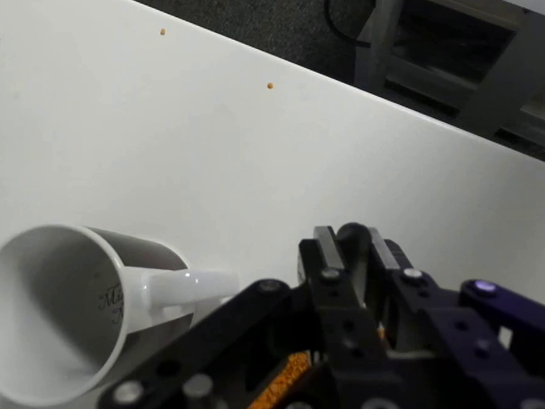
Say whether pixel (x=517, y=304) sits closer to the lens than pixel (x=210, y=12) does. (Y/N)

Y

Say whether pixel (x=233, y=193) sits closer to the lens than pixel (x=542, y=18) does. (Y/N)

Y

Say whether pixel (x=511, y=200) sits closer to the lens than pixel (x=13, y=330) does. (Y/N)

N

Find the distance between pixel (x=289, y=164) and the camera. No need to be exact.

0.30 m

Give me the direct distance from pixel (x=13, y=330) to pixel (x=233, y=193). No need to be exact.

0.16 m

